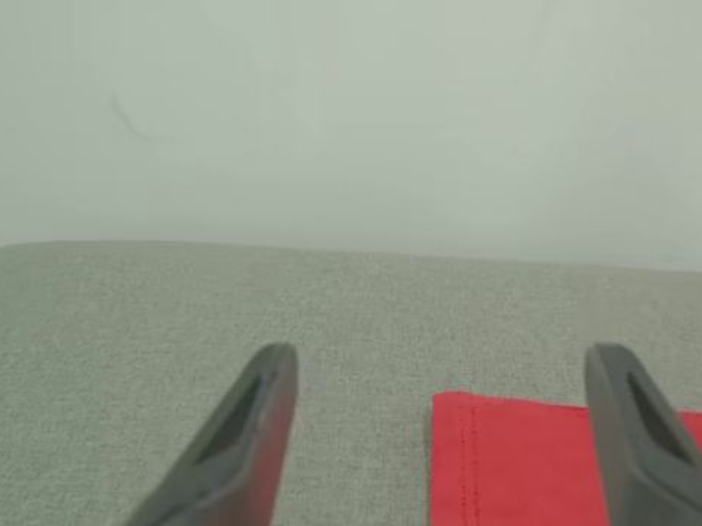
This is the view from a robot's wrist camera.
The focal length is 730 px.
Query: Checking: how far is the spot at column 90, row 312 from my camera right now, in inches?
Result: 14.8
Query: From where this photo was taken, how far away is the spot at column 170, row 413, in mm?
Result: 303
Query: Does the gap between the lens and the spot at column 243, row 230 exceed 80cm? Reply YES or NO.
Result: NO
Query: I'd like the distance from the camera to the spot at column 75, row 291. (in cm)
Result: 39.2
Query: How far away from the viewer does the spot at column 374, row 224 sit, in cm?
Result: 58.8
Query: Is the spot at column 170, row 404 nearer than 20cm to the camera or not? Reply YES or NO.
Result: NO
